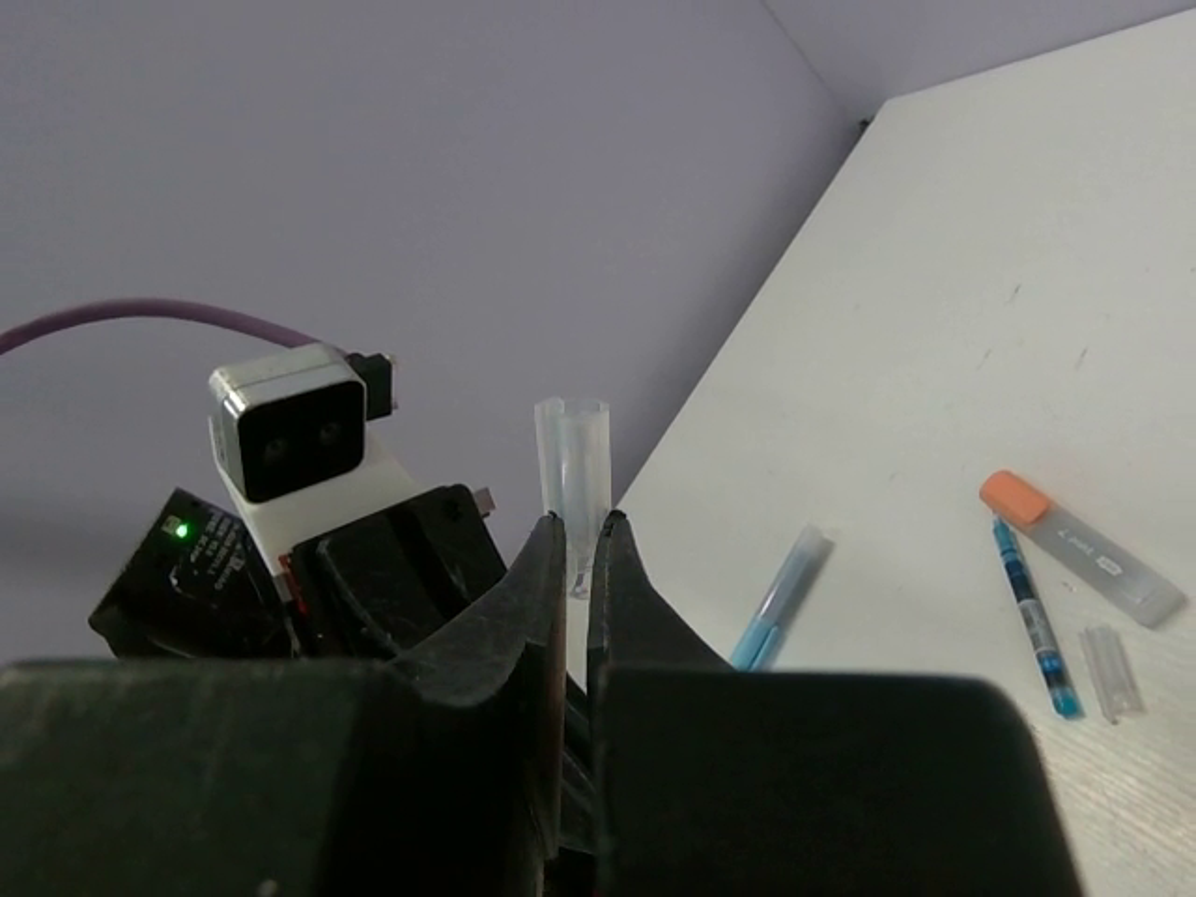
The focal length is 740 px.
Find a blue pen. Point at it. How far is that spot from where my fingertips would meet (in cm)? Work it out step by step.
Where the fingertips would meet: pixel (585, 537), depth ~ 14.9 cm
Blue pen: pixel (1032, 608), depth ~ 37.9 cm
Ahead = object depth - fingertip depth = 37.9 - 14.9 = 23.0 cm
Right of the fingertips ~ 22.3 cm
Down from the fingertips ~ 6.7 cm
Straight-line distance = sqrt(ahead**2 + right**2 + down**2) = sqrt(23.0**2 + 22.3**2 + 6.7**2) = 32.7 cm
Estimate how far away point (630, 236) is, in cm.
75.9
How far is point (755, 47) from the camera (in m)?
0.789
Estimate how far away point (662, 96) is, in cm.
74.9
